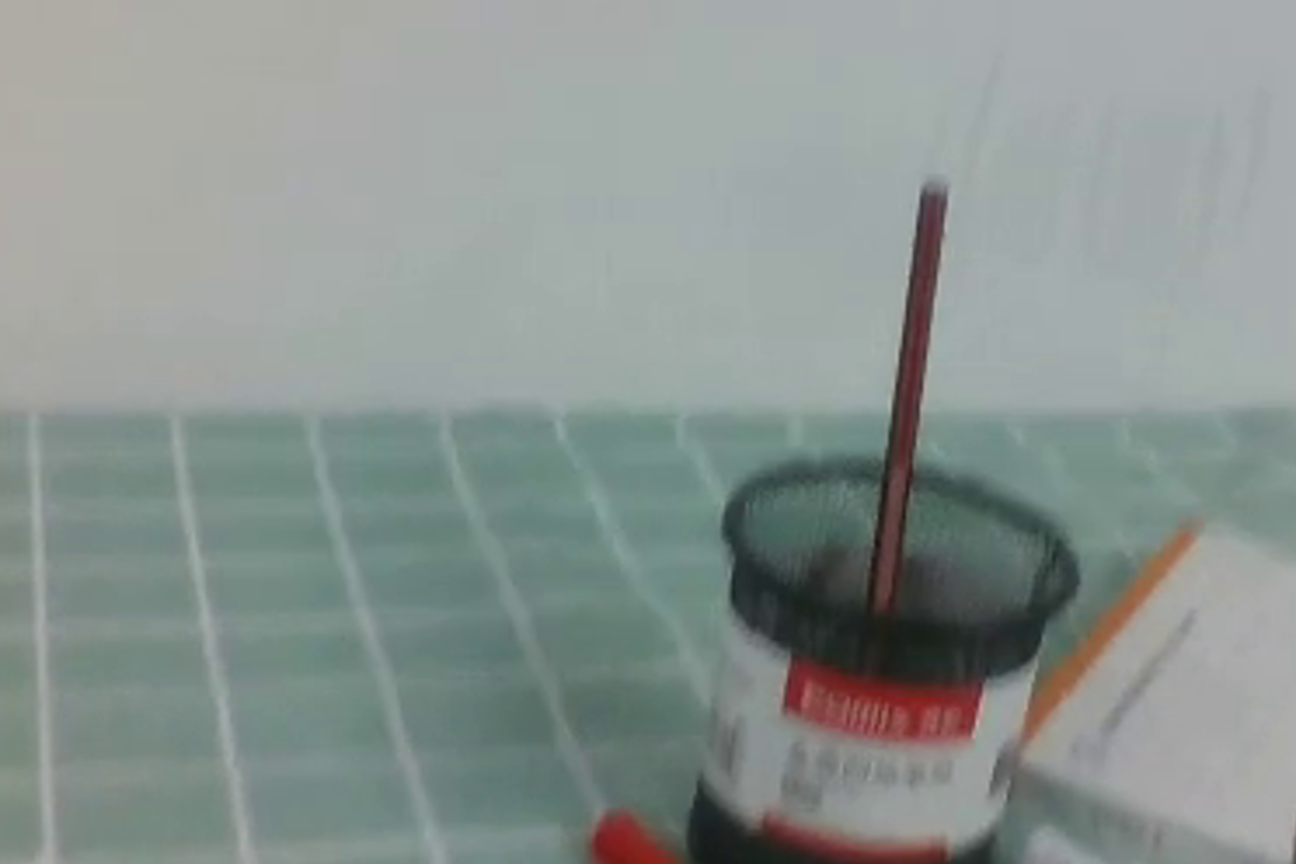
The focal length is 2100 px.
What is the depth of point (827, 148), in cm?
78.9
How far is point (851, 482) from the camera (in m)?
0.566
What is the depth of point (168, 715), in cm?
60.7
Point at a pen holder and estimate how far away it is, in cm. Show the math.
Pixel: (865, 736)
Edges: (722, 673), (1021, 723)
Apparent size = √((1021 - 722)² + (723 - 673)²) = 303 px
Actual size ≈ 7.6 cm
Distance from the camera = focal length × actual size / apparent size = 2100 × 7.6 / 303 = 52.7 cm
